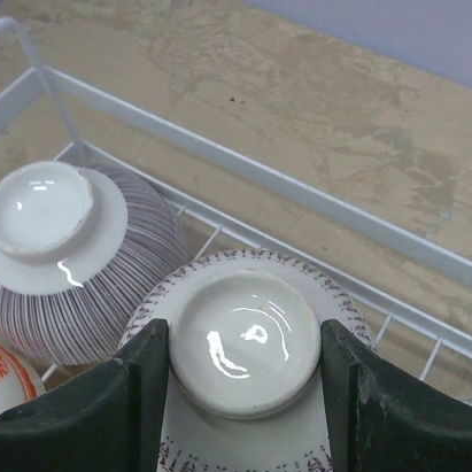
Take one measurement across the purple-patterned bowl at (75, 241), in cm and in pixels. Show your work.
True span ≈ 10.0 cm
Opposite edges: (3, 334), (132, 172)
Span in pixels = √((132 − 3)² + (334 − 172)²) = 207 px
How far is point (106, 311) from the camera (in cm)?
20.4
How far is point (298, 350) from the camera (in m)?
0.138
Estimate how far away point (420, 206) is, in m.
0.310
